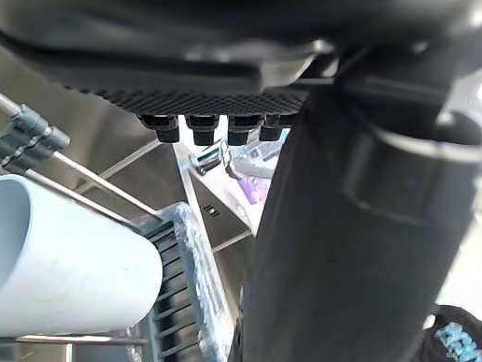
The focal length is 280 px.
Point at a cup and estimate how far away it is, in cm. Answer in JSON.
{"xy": [25, 263], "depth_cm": 12.9}
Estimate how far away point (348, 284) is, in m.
0.05
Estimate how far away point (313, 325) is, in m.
0.06
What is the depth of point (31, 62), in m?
0.05
